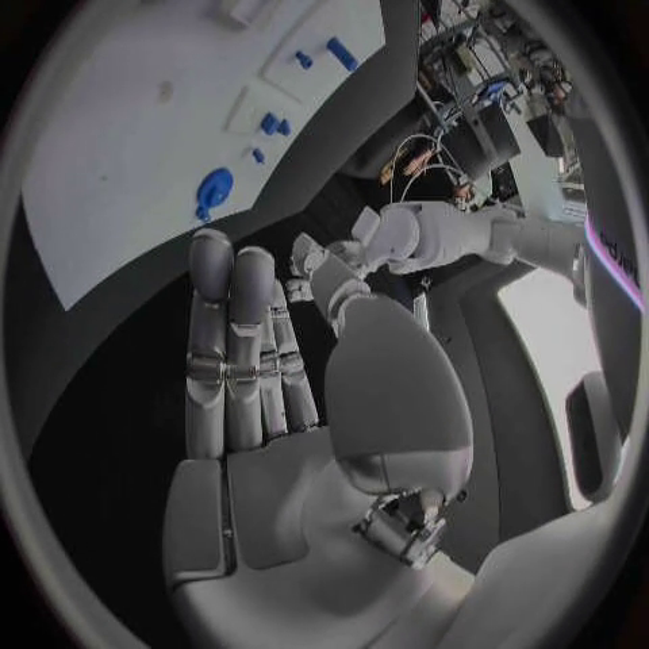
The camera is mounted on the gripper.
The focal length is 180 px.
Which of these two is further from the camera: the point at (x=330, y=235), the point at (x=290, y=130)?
The point at (x=330, y=235)

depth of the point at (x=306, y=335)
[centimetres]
Roughly 103.2 cm

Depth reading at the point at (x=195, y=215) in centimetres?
Roughly 24.0 cm

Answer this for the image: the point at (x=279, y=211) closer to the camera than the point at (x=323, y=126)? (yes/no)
No

